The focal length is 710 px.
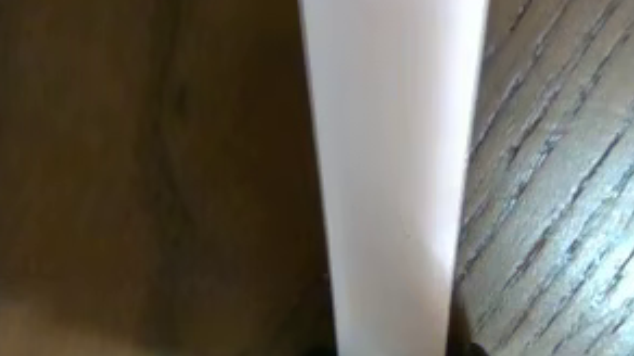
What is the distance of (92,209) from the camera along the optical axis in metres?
0.092

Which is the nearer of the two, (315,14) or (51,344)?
(315,14)

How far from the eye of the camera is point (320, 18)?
0.076 meters

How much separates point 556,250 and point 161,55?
0.054 metres

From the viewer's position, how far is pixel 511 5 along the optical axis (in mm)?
76

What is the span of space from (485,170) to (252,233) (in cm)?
3.0

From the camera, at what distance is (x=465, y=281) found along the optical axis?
9.1 cm

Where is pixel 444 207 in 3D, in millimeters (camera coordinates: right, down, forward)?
(15, 3, 82)

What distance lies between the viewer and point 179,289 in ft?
0.313

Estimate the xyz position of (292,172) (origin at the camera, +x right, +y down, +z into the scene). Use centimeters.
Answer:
(-0.3, -0.1, 8.7)

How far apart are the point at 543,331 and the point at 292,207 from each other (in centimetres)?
3.8

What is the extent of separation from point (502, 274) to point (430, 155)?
2.2cm

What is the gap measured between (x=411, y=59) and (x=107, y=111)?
0.037 m

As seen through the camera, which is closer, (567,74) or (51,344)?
(567,74)

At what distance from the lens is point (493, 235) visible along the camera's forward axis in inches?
3.47

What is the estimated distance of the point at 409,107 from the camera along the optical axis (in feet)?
0.254

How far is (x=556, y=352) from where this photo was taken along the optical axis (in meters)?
0.094

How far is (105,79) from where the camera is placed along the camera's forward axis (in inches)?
3.33

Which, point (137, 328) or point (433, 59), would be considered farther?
point (137, 328)

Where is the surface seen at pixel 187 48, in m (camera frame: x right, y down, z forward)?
(-0.015, -0.015, 0.082)

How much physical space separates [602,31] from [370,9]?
0.027 meters
